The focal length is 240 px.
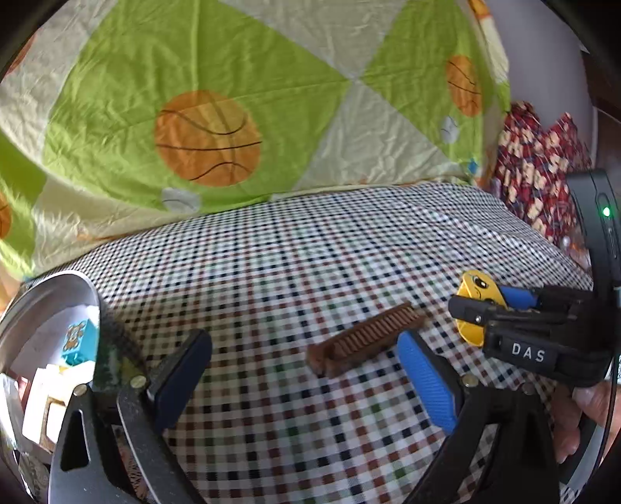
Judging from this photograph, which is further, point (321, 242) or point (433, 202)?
point (433, 202)

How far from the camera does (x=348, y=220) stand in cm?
32.9

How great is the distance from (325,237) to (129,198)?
1.039ft

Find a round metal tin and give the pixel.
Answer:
(51,302)

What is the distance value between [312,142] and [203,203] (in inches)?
7.92

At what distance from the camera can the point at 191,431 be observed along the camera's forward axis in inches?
4.52

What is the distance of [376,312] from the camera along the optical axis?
0.641ft

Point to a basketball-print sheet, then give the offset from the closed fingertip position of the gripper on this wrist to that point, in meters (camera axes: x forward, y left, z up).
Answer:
(233,116), offset (0.144, 0.098, 0.242)

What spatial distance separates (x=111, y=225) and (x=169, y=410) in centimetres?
39.7

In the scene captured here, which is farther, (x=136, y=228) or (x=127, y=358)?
(x=136, y=228)

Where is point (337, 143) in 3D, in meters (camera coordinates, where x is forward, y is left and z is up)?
(0.352, -0.056, 0.200)

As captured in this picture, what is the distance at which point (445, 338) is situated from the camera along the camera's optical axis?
0.165 meters

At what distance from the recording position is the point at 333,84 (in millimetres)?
287

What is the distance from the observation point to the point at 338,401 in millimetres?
135

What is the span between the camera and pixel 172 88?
0.215m

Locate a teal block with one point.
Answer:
(80, 343)

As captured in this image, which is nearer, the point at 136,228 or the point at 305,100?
the point at 305,100

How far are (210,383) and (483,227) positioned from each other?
0.420 m

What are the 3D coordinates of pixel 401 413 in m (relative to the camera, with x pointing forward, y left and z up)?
(0.122, -0.063, -0.096)

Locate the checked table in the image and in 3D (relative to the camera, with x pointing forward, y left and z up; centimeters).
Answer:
(311, 248), at (27.9, -0.9, 1.9)

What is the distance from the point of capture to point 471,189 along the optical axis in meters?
0.418
